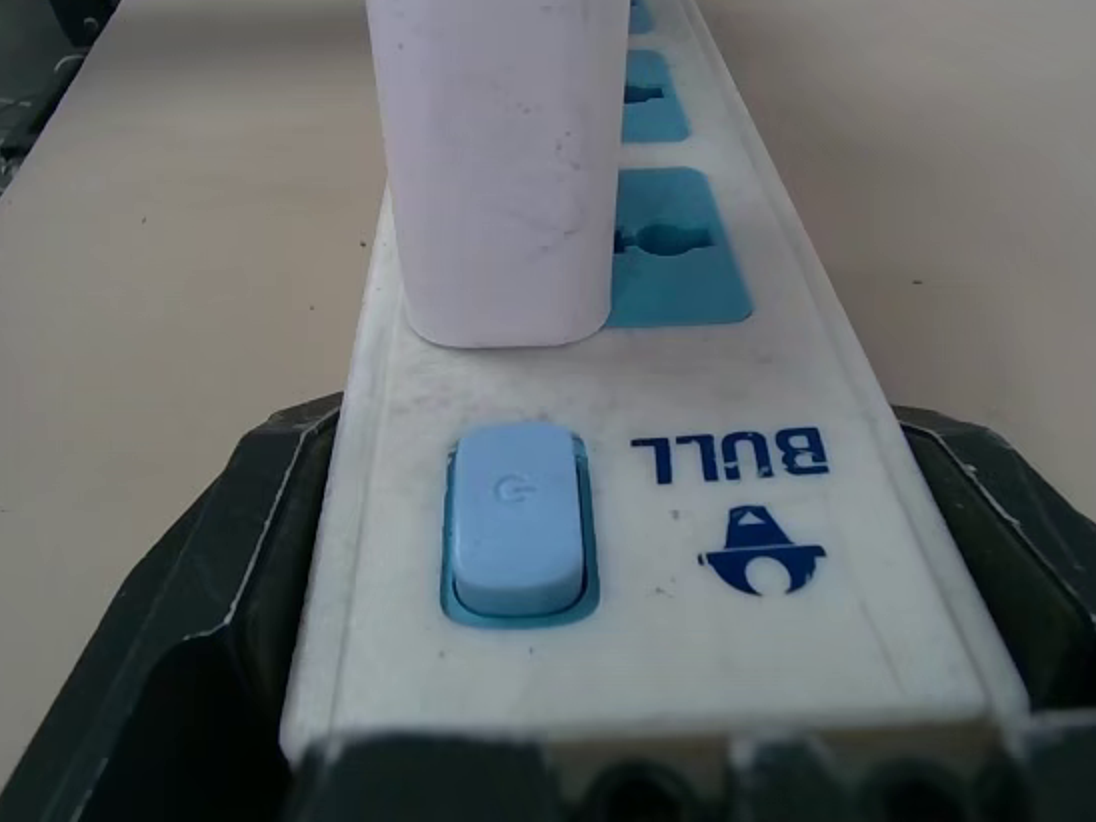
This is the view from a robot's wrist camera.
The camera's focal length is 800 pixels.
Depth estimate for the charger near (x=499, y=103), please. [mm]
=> 68
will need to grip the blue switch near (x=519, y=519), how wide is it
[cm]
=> 1.1
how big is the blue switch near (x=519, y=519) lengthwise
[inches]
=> 0.7
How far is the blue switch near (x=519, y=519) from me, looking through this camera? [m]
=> 0.066
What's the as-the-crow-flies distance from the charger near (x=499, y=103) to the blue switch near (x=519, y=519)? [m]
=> 0.035
